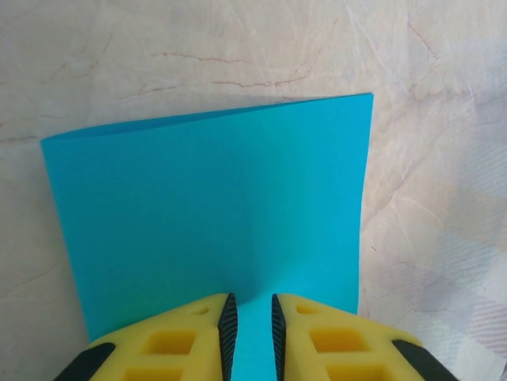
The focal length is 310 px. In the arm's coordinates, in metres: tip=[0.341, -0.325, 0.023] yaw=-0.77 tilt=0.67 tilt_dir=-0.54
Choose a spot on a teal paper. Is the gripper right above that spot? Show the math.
Teal paper: at (182, 209)
Going straight down, the gripper lands at: (244, 303)
Offset right in the picture ≈ -0.017 m
Offset up in the picture ≈ 0.035 m
Picture right, in the arm's axes = (cos(yaw), sin(yaw)) = (cos(-0.77), sin(-0.77)) = (0.718, -0.696)
Picture up, in the arm's axes = (-sin(yaw), cos(yaw)) = (0.696, 0.718)
Move = offset right * picture right + offset up * picture up = -0.017 * (0.718, -0.696) + 0.035 * (0.696, 0.718) = (0.012, 0.037) m
New position = tip + move = (0.341, -0.325) + (0.012, 0.037) = (0.353, -0.288) m
Distance to move = sqrt(0.012^2 + 0.037^2) = 0.039 m
Lined up (within 0.02 m)? 0.039 >= 0.02, so no
